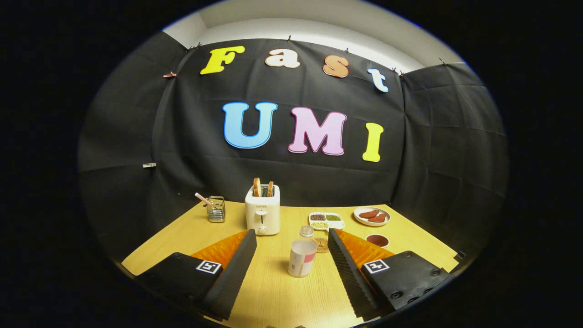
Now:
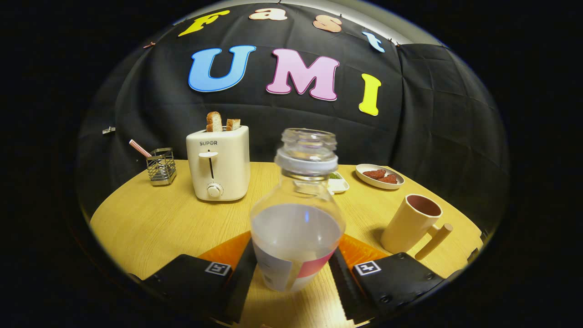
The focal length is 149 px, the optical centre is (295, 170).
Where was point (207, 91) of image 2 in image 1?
[242, 147]
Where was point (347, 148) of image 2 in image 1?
[352, 192]
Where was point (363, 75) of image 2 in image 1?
[367, 125]
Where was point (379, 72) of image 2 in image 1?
[382, 116]
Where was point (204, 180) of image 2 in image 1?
[256, 224]
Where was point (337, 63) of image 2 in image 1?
[344, 117]
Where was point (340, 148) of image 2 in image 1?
[346, 193]
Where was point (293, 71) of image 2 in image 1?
[309, 131]
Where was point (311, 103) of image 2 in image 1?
[323, 159]
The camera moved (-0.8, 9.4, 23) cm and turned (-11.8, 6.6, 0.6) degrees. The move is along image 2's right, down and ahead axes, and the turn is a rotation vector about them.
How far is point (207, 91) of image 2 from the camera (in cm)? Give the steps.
In image 1: (242, 147)
Lens distortion: too large to triangulate
Depth by eye ≈ 46.3 cm
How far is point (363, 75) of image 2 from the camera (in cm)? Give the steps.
In image 1: (367, 125)
Lens distortion: too large to triangulate
Depth by eye ≈ 62.5 cm
